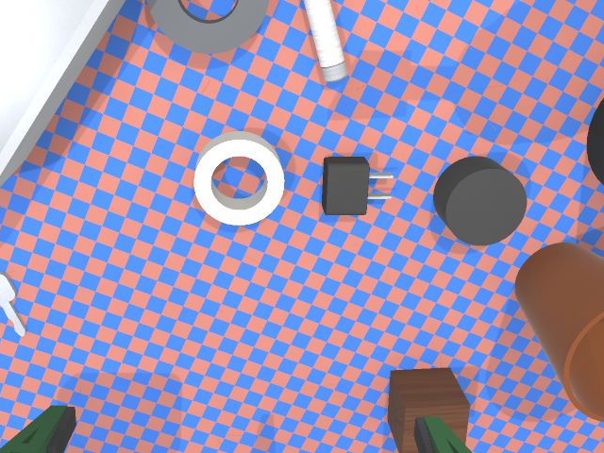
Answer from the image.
TCP advance needed to reach the roll of tape at (243,206) (inches): 8.8
gap fingertips the key at (1,296) (inches): 11.2
remaining stroke from the gripper tips to the cap at (479,200) (inches): 8.7
the charger at (348,185) approach-axis distance ahead of gripper (inches): 8.7
the roll of tape at (243,206) lateral side vs the fingertips: left
closest to fingertips between the spot at (21,27) and the spot at (243,33): spot at (243,33)
